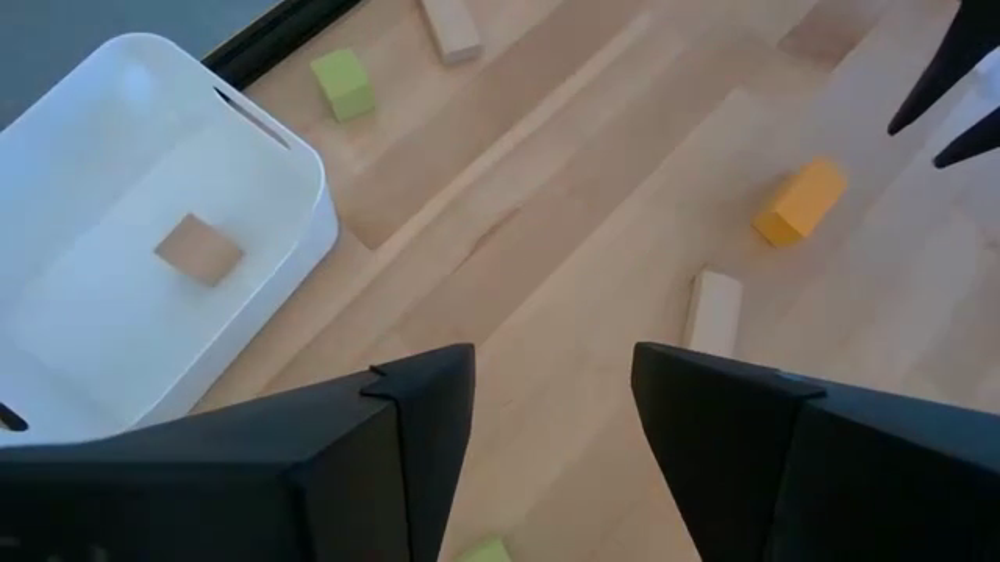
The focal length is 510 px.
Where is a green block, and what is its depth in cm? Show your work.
Pixel: (338, 69)
Opposite edges: (325, 94), (366, 73)
Apparent span = sqrt((366 - 325)^2 + (94 - 73)^2) = 46 px
True span: about 3.0 cm
Depth = focal length * true span / apparent span = 510 * 3.0 / 46 = 33.3 cm
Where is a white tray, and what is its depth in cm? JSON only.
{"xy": [133, 150], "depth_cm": 31.0}
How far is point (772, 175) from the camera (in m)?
0.39
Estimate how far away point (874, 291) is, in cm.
37.8
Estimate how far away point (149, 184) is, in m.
0.33
